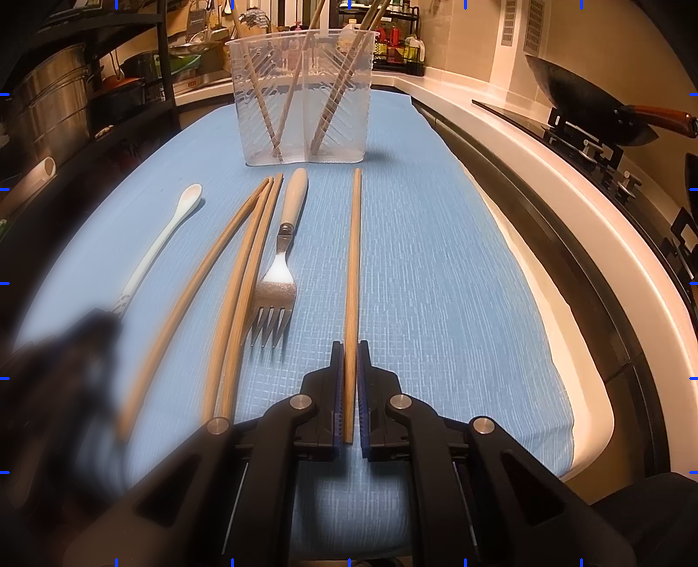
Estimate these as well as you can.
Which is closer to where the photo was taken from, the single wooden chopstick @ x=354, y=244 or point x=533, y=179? the single wooden chopstick @ x=354, y=244
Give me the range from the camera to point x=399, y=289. 16.0 centimetres
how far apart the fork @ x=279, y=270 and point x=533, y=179 28.4 centimetres
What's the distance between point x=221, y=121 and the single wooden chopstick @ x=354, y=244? 48.9 centimetres
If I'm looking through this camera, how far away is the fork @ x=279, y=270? 16.4 centimetres
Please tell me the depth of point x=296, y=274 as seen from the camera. 16.5 centimetres
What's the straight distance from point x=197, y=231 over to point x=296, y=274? 10.5 centimetres
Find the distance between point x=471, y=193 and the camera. 24.8 centimetres
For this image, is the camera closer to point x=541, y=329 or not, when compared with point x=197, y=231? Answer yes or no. yes
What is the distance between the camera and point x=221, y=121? 44.1 centimetres
